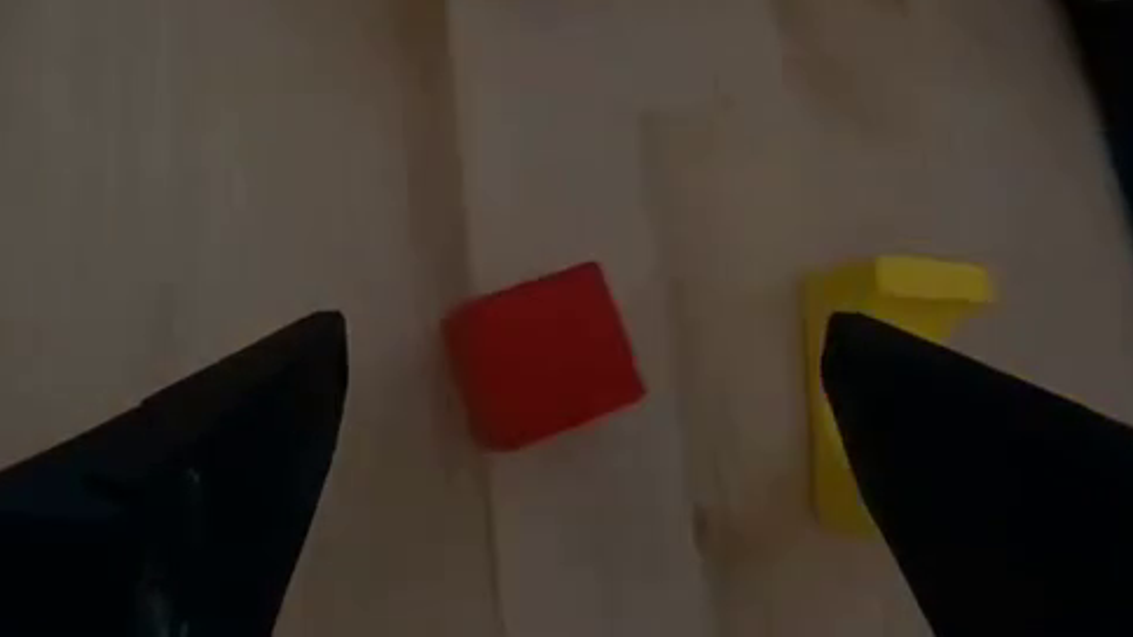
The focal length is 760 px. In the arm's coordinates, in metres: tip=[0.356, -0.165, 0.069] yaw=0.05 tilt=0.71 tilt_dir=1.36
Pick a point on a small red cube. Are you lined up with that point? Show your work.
Small red cube: at (544, 352)
Spot straight below the gripper: (533, 388)
Gap right in the picture ≈ 0.002 m
Gap up in the picture ≈ 0.007 m
Picture right, in the arm's axes = (cos(yaw), sin(yaw)) = (cos(0.05), sin(0.05)) = (0.999, 0.050)
Picture up, in the arm's axes = (-sin(yaw), cos(yaw)) = (-0.050, 0.999)
Move = gap right × picture right + gap up × picture up = 0.002 × (0.999, 0.050) + 0.007 × (-0.050, 0.999) = (0.002, 0.007) m
New position = tip + move = (0.356, -0.165) + (0.002, 0.007) = (0.358, -0.158) m
Distance to move = √(0.002² + 0.007²) = 0.007 m
Lined up (within 0.02 m)? 0.007 < 0.02, so yes
